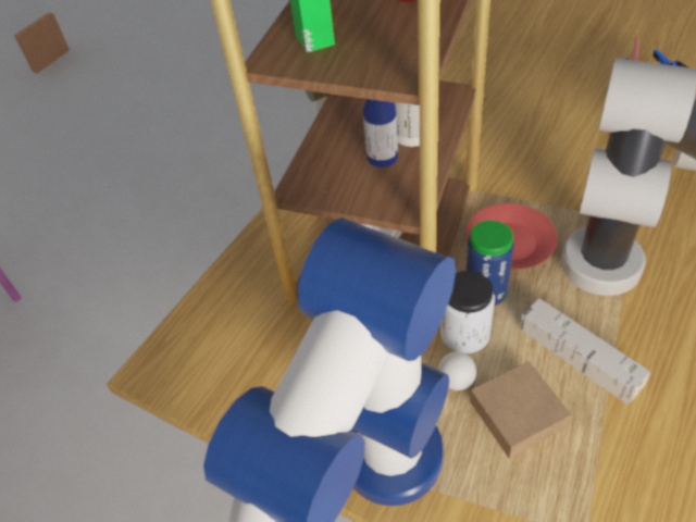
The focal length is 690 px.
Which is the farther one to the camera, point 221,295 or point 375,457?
point 221,295

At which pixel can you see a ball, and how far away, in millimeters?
(458, 370), 986 millimeters

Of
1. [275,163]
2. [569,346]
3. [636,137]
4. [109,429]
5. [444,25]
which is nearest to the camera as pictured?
[444,25]

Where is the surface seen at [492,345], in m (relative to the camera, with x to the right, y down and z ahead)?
(0.226, 0.132, 1.070)

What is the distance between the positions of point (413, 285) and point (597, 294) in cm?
61.1

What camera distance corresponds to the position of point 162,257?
2502mm

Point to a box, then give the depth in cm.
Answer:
(520, 409), 95.4 cm

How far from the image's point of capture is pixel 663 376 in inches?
39.67

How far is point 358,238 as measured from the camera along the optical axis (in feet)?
2.130

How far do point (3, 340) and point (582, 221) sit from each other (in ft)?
6.346

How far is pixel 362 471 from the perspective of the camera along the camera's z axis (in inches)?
36.15

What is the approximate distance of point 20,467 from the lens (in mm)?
2011

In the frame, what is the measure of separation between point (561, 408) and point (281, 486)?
488 millimetres

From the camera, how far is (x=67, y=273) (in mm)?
2490

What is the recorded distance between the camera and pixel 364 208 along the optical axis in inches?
38.06

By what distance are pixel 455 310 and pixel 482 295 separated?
0.045 metres

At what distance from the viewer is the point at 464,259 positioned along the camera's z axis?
1189 mm

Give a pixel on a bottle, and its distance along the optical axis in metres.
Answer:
(381, 133), 0.970 metres

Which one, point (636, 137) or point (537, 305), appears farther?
point (537, 305)

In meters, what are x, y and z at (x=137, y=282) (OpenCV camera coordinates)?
(-0.736, 0.074, 2.434)
